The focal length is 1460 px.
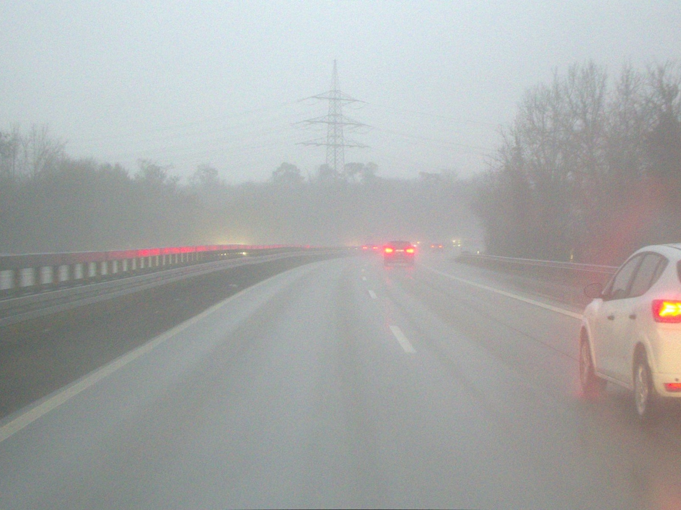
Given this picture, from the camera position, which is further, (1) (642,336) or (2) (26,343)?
(2) (26,343)

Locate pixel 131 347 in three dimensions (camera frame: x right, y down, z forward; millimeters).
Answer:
(-2727, 1199, 19058)

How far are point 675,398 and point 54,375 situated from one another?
7277mm

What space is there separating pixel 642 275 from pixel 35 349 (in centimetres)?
949

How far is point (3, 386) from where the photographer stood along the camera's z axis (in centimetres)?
1407

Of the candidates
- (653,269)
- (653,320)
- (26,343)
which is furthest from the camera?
(26,343)

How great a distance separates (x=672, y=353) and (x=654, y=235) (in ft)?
3.25

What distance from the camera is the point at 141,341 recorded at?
65.6 feet

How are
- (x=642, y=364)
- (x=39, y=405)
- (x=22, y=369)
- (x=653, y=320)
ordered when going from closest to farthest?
(x=653, y=320) → (x=642, y=364) → (x=39, y=405) → (x=22, y=369)

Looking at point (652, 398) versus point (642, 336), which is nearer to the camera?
point (652, 398)

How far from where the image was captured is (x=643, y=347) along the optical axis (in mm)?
12009

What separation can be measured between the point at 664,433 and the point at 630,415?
0.86 ft

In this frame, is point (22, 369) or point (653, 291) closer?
point (653, 291)

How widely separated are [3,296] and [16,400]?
509 centimetres

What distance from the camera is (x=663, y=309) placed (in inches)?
461

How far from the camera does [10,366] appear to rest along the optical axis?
1583cm

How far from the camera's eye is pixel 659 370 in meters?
10.8

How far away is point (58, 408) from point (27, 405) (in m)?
0.28

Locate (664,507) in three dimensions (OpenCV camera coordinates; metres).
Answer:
(2.28, 1.76, 10.24)

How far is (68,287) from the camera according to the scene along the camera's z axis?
2190 cm

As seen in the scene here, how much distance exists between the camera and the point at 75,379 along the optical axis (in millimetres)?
15298

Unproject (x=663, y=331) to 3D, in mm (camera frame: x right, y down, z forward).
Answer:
(2519, 596, 11363)

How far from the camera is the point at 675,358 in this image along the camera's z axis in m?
10.2
